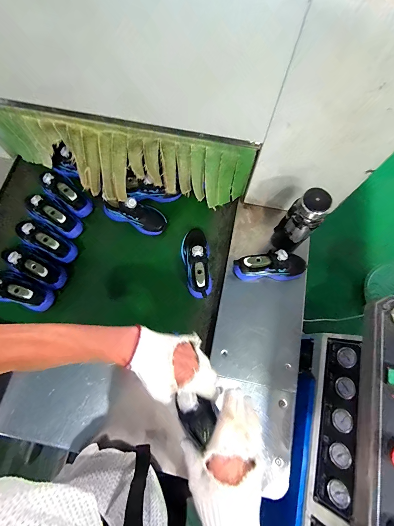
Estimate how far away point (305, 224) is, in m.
0.657
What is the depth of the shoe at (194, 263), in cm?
75.2
